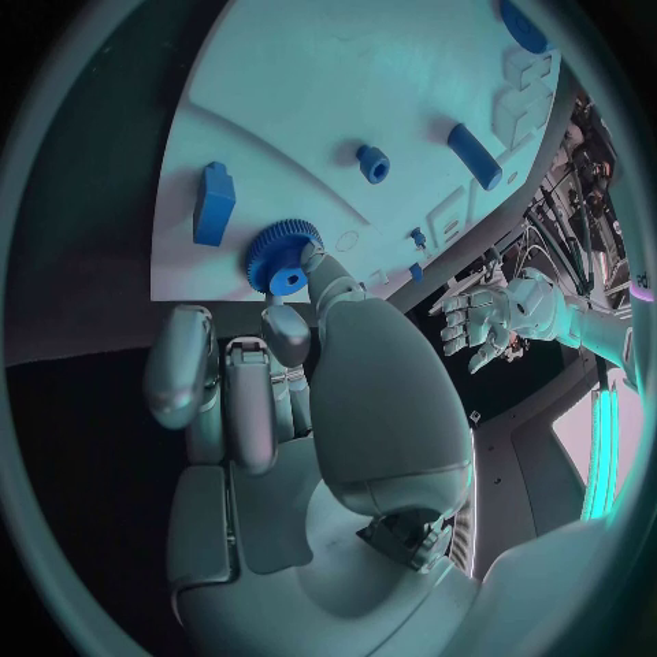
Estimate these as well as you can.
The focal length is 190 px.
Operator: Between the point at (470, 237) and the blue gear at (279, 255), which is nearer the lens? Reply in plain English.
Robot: Between the blue gear at (279, 255) and the point at (470, 237), the one more in the foreground is the blue gear at (279, 255).
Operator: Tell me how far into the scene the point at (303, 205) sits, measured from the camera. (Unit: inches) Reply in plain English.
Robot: From the viewpoint of this photo, the point at (303, 205) is 4.3 inches away.
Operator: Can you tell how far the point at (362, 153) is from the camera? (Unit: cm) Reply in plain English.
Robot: The depth of the point at (362, 153) is 7.5 centimeters.
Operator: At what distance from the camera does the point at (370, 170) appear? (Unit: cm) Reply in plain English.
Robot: The point at (370, 170) sits 7.3 centimeters from the camera.
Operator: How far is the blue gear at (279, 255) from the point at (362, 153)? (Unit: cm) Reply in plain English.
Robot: Going straight from the blue gear at (279, 255) to the point at (362, 153) covers 7.1 centimeters.
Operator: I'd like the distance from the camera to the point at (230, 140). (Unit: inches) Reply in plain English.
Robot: The distance from the camera to the point at (230, 140) is 2.3 inches.
